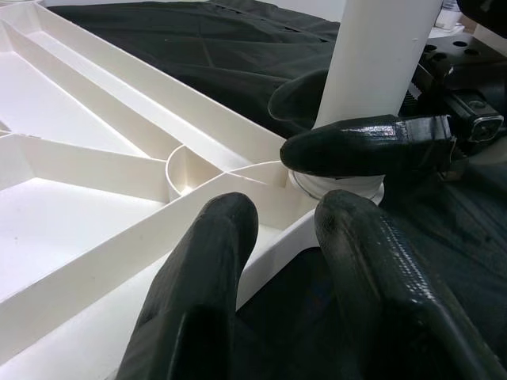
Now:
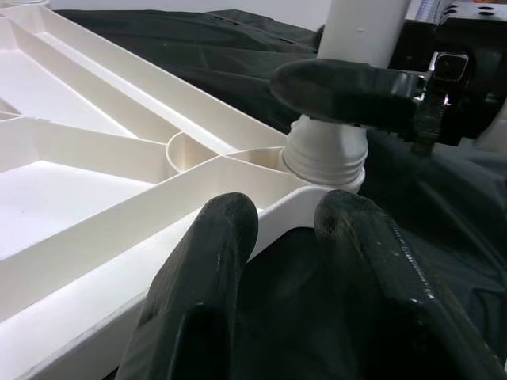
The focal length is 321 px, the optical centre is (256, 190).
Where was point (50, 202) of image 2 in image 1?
[46, 227]
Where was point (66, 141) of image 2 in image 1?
[62, 157]
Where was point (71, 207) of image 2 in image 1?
[70, 232]
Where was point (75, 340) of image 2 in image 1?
out of view
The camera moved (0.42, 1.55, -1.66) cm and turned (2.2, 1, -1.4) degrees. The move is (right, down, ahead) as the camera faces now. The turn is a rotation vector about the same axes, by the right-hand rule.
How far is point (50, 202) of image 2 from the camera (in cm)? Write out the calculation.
In image 1: (46, 227)
Lens distortion: small
With the camera's turn undone = (46, 227) rotated by (-2.2, -1, 1.4) degrees = (36, 235)
Shift in y = 235 - 202 = 33 px
Pixels from centre = 235 - 190 = 45 px
Depth = (focal length * move down - pixels from centre * move ahead) / shift = (321 * 1.55 - 45 * (-1.66)) / 33 = (497.55 - (-74.7)) / 33 = 572.25 / 33 = 17.3 cm
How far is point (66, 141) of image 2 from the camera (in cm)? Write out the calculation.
In image 1: (62, 157)
Lens distortion: small
With the camera's turn undone = (62, 157) rotated by (-2.2, -1, 1.4) degrees = (56, 164)
Shift in y = 164 - 141 = 23 px
Pixels from centre = 164 - 190 = -26 px
Depth = (focal length * move down - pixels from centre * move ahead) / shift = (321 * 1.55 - (-26) * (-1.66)) / 23 = (497.55 - 43.16) / 23 = 454.39 / 23 = 19.8 cm
